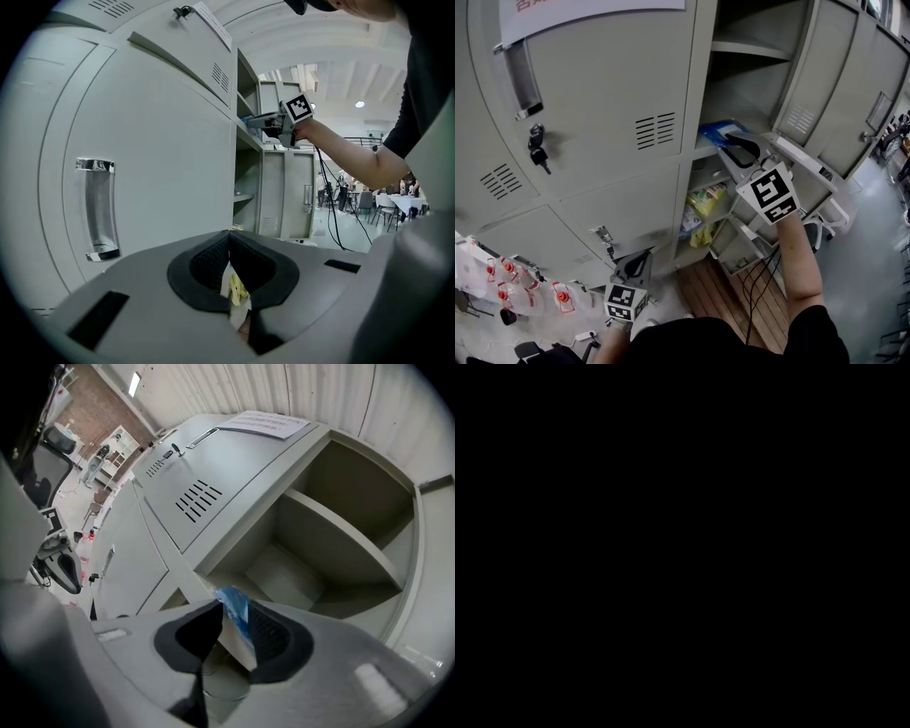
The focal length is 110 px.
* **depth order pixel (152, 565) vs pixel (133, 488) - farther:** pixel (133, 488)
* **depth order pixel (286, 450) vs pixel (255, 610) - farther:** pixel (286, 450)
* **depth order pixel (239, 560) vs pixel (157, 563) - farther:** pixel (239, 560)
